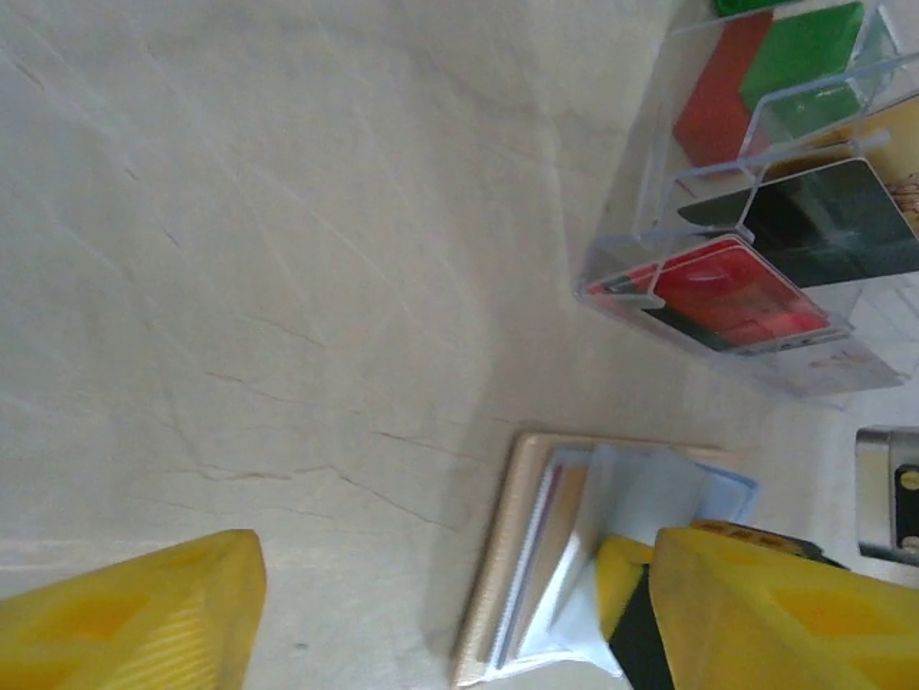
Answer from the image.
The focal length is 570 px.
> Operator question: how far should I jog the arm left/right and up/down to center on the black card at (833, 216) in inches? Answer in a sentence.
Adjust 4.8 inches right and 1.2 inches up.
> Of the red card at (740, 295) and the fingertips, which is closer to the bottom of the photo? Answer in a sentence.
The fingertips are closer to the bottom edge than the red card at (740, 295).
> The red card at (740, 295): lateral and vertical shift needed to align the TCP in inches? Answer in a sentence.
Move the gripper 4.0 inches right and 0.1 inches up.
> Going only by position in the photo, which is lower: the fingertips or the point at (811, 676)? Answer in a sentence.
The point at (811, 676) is lower in the photo.
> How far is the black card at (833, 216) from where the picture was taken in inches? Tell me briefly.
Roughly 7.0 inches.
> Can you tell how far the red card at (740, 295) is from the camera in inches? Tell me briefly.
Around 7.8 inches.
